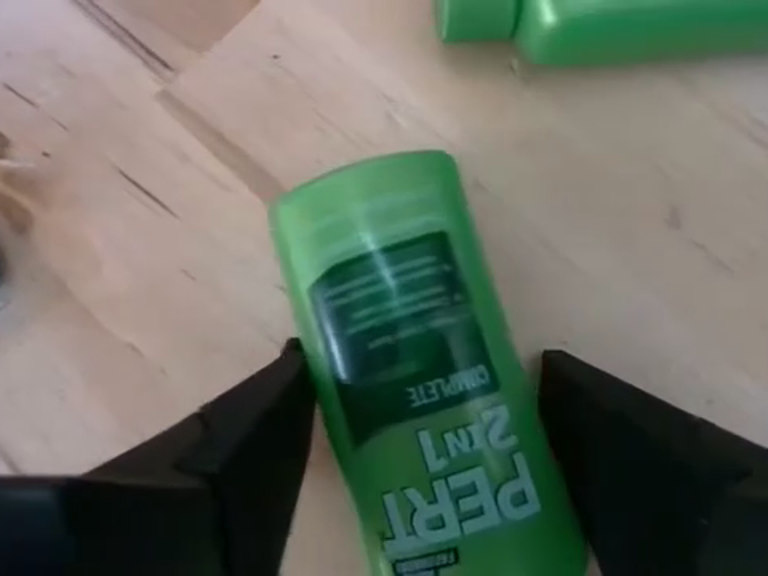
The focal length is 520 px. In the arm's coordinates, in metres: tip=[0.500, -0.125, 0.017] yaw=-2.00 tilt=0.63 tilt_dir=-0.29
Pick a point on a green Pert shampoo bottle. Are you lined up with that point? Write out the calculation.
Green Pert shampoo bottle: pixel (426, 394)
Spot straight below the gripper: (433, 383)
Gap right in the image ≈ -0.001 m
Gap up in the image ≈ -0.005 m
Image right, in the arm's axes = (cos(yaw), sin(yaw)) = (cos(-2.00), sin(-2.00)) = (-0.416, -0.909)
Image up, in the arm's axes = (-sin(yaw), cos(yaw)) = (0.909, -0.416)
Move = gap right × image right + gap up × image up = -0.001 × (-0.416, -0.909) + (-0.005) × (0.909, -0.416) = (-0.004, 0.003) m
Goal = tip + move = (0.500, -0.125) + (-0.004, 0.003) = (0.496, -0.122) m
Length of the move = √((-0.004)² + 0.003²) = 0.005 m
Lined up (within 0.02 m)? 0.005 < 0.02, so yes
